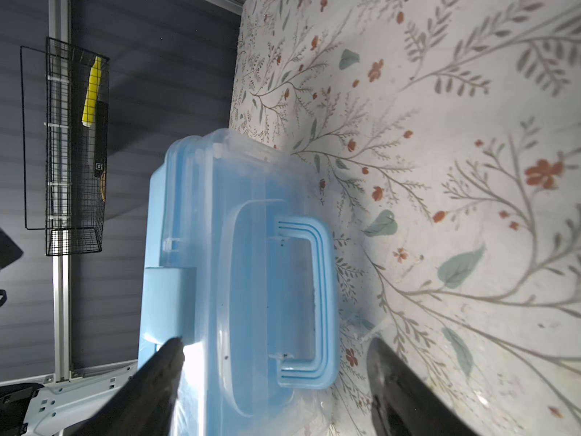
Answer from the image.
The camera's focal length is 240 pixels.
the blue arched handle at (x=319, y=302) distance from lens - 17.9 centimeters
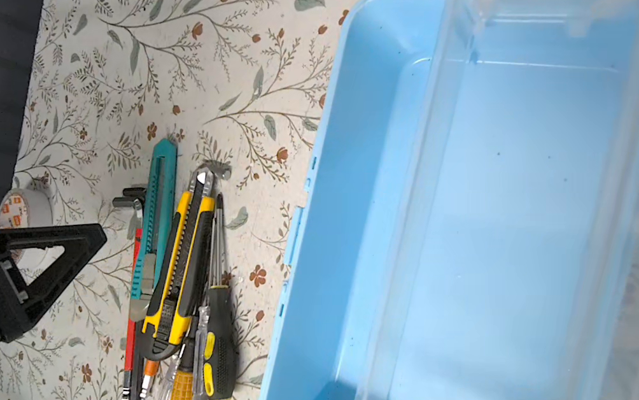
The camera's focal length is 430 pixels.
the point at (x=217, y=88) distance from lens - 40.0 centimeters
